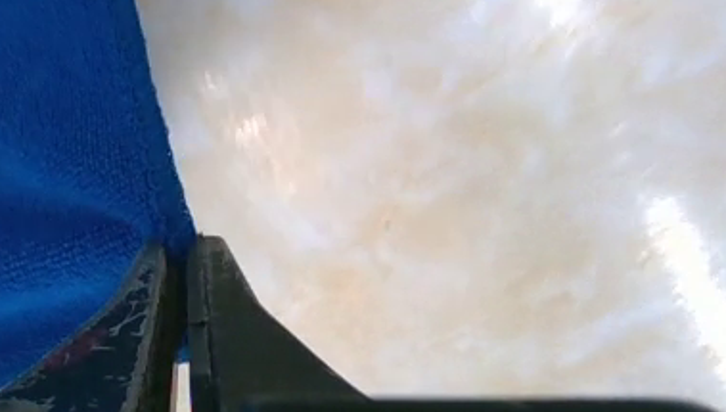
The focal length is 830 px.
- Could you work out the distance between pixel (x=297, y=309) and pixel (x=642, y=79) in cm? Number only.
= 10.4
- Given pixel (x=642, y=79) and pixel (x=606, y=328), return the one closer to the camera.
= pixel (x=642, y=79)
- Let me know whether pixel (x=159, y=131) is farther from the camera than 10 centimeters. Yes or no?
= Yes.
